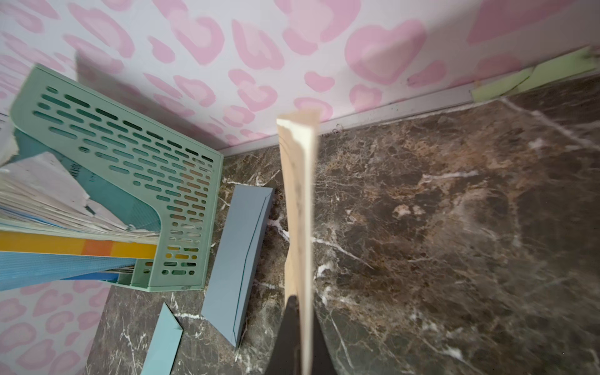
Report the depth value at point (282, 283). -> That's 28 centimeters.
Checking: how far is point (432, 252) from point (282, 283)? -> They're about 18 centimeters apart.
Estimate, in the real 3D scene, the distance from point (82, 36) to point (145, 121). -> The distance is about 12 centimeters.
